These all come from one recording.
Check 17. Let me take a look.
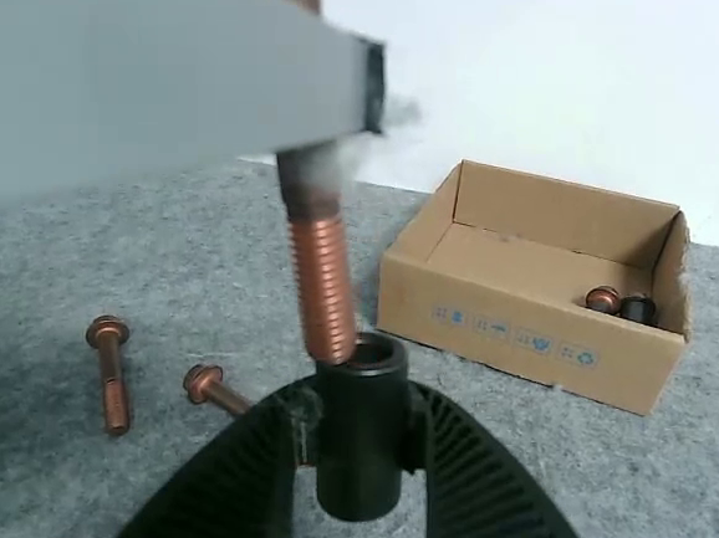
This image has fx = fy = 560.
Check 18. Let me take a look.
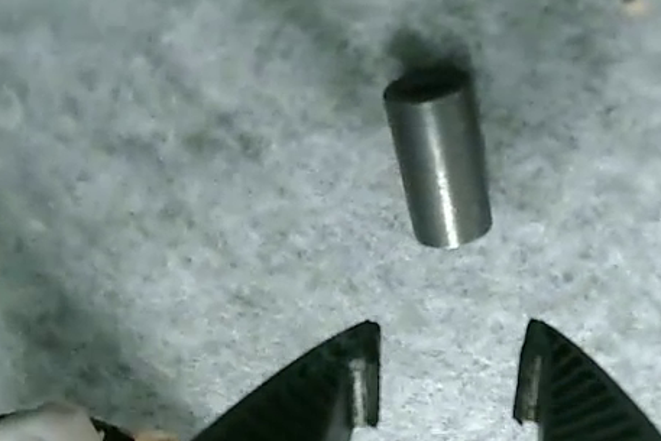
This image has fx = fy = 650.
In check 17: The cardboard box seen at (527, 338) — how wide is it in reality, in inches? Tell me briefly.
Probably around 6.1 inches.
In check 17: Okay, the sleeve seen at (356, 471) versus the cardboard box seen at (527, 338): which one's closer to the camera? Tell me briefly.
Should be the sleeve.
